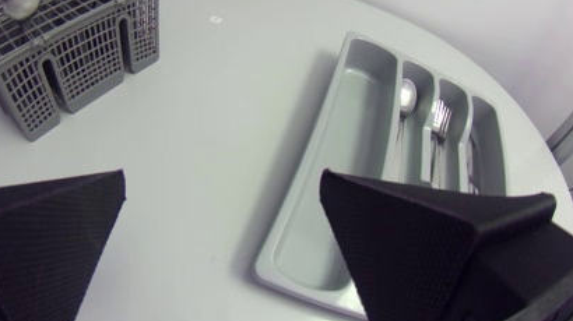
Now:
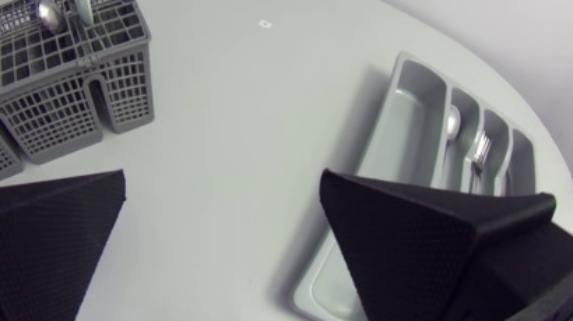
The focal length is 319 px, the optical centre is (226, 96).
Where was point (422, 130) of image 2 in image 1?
[377, 105]
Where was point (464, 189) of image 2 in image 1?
[426, 158]
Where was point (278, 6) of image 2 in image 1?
[229, 3]
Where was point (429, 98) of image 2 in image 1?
[382, 74]
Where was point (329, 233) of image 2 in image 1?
[284, 202]
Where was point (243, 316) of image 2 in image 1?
[210, 292]
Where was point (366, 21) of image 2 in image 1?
[317, 10]
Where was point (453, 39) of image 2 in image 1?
[407, 21]
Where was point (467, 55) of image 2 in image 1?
[422, 34]
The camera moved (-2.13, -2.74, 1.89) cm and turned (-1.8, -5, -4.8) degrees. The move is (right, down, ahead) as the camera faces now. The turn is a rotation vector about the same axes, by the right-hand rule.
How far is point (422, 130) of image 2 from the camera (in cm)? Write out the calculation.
In image 1: (377, 105)
Lens distortion: too large to triangulate
Depth by eye ~ 37.1 cm
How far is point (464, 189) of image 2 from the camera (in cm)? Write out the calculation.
In image 1: (426, 158)
Lens distortion: too large to triangulate
Depth by eye ~ 29.4 cm
